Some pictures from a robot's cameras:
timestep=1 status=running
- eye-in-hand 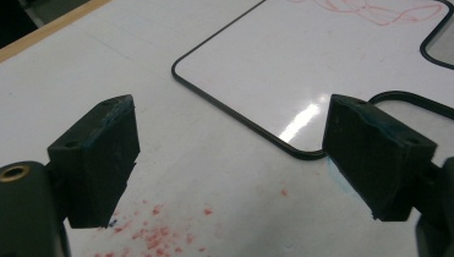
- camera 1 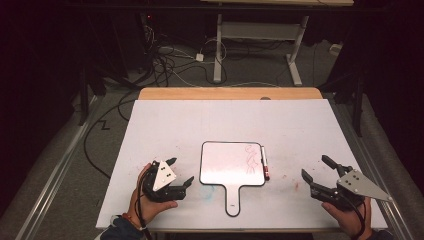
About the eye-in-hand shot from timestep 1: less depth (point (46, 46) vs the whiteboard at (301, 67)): the whiteboard at (301, 67)
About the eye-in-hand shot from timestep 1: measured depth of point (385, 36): 22.4 cm
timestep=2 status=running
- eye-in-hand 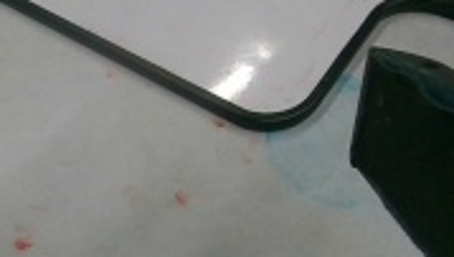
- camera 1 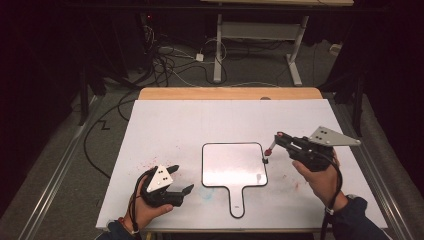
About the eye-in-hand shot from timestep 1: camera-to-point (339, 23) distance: 24.5 cm
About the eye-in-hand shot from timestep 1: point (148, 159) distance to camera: 18.6 cm
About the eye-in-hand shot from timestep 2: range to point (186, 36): 19.1 cm
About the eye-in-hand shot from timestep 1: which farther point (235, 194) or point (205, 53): point (205, 53)
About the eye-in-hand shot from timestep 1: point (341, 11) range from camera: 25.6 cm
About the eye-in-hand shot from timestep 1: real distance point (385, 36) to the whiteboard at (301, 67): 7.7 cm
